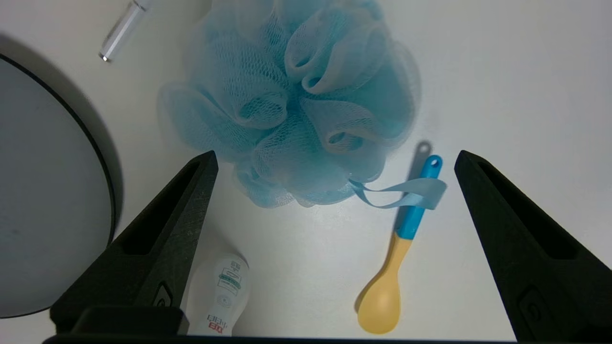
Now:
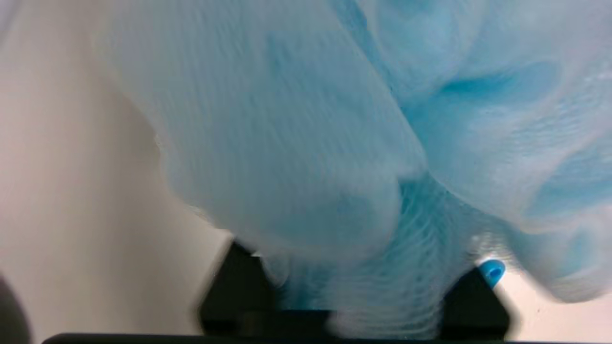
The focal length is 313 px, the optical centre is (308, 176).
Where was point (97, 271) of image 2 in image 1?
[157, 163]
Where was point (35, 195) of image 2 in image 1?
[128, 103]
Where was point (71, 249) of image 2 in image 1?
[143, 144]
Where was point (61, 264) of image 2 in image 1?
[135, 155]
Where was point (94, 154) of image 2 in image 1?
[167, 78]
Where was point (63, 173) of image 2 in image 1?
[146, 89]
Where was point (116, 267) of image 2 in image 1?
[170, 160]
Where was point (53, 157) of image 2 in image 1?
[142, 78]
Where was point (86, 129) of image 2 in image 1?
[164, 61]
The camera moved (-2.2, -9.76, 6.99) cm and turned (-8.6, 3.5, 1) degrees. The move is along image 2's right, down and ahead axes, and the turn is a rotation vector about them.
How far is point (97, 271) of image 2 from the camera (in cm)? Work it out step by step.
Match in image 1: (157, 163)
Lens distortion: small
Without the rotation = (157, 163) rotated by (8.6, -3.5, -1) degrees = (129, 117)
Parallax in y = 117 - 271 = -154 px
Pixels from centre = 117 - 176 = -59 px
Depth = (focal length × move down - pixels from centre × move ahead) / parallax = (313 × (-9.76) - (-59) × 6.99) / (-154) = (-3054.88 - (-412.41)) / (-154) = -2642.47 / (-154) = 17.2 cm
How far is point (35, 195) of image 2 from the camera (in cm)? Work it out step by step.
Match in image 1: (128, 103)
Lens distortion: small
Without the rotation = (128, 103) rotated by (8.6, -3.5, -1) degrees = (90, 51)
Parallax in y = 51 - 195 = -144 px
Pixels from centre = 51 - 176 = -125 px
Depth = (focal length × move down - pixels from centre × move ahead) / parallax = (313 × (-9.76) - (-125) × 6.99) / (-144) = (-3054.88 - (-873.75)) / (-144) = -2181.13 / (-144) = 15.1 cm
